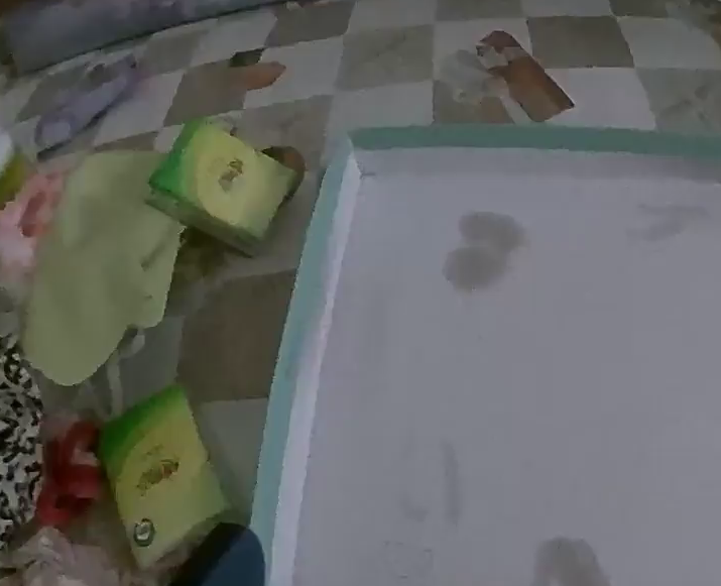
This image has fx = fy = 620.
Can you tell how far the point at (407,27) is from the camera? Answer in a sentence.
The camera is 408 millimetres from the point at (407,27).

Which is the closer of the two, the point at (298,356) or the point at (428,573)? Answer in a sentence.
The point at (428,573) is closest.

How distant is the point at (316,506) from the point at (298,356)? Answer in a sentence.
They're about 59 millimetres apart.

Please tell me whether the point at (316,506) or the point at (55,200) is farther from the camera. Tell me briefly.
Looks like the point at (55,200).

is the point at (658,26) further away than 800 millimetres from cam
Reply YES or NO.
NO

